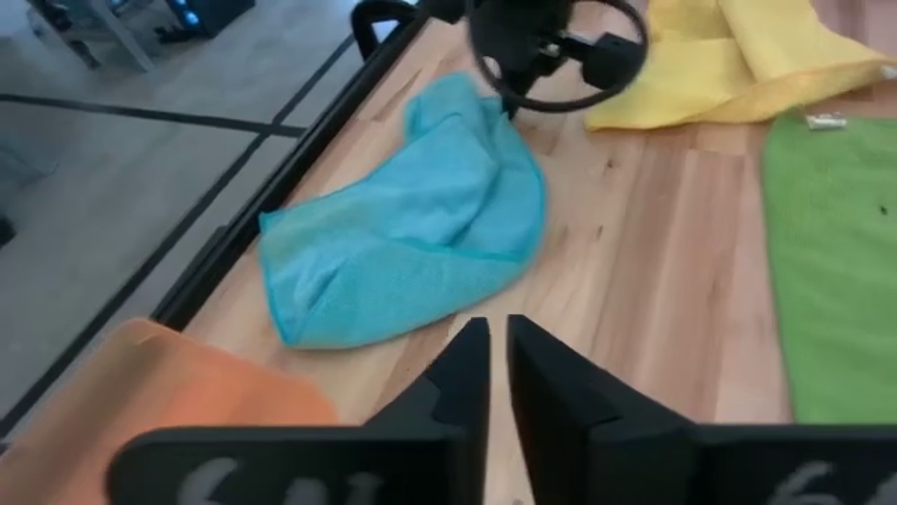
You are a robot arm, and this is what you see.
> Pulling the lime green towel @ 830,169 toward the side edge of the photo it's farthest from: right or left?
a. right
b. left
b
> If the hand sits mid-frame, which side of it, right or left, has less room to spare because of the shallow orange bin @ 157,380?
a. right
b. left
b
